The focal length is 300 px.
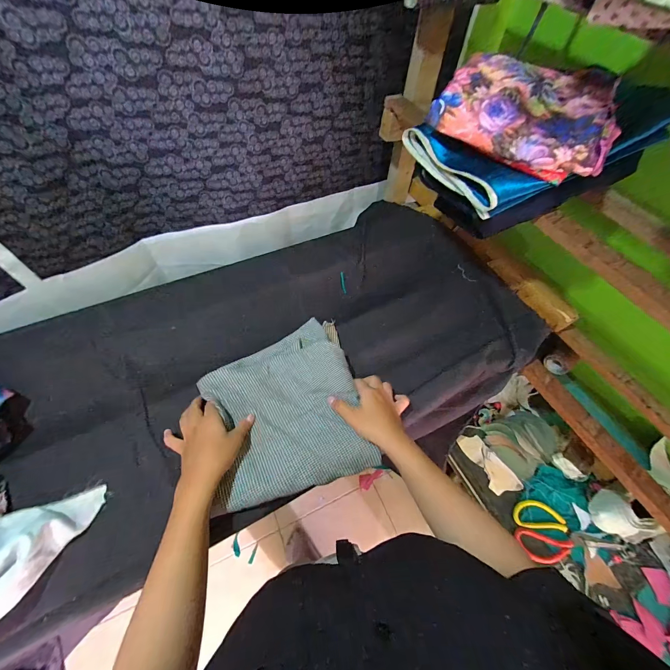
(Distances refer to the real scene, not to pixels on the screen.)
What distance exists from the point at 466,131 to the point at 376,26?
38.7 centimetres

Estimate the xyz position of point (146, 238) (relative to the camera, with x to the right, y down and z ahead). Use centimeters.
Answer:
(-45.8, -23.4, 74.2)

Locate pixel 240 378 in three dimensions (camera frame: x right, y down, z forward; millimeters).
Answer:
(-154, 70, 497)

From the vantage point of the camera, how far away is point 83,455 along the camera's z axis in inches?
17.83

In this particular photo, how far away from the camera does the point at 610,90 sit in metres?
0.43

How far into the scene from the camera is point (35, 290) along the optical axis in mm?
657

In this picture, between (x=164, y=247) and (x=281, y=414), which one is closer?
(x=281, y=414)

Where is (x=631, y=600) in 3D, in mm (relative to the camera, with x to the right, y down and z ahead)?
(582, 521, 600)

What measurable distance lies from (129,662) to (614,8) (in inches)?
31.11

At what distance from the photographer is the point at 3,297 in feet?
2.08

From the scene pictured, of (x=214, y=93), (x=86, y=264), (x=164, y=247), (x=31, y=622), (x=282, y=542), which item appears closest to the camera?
(x=31, y=622)

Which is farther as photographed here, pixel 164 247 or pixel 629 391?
pixel 164 247

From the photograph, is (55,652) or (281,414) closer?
(281,414)

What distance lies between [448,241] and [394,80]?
1.279ft

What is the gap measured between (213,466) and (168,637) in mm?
155

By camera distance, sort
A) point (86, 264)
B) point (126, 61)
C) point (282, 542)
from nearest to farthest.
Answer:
point (126, 61) < point (86, 264) < point (282, 542)

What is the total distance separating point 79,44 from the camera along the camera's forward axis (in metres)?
0.47

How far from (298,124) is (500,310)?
23.57 inches

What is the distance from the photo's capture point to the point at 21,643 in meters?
0.34

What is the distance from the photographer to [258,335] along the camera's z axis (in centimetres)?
59.1

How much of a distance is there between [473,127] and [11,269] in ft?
2.88

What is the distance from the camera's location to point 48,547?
36.7cm

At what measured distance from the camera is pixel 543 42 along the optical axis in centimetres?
69.4
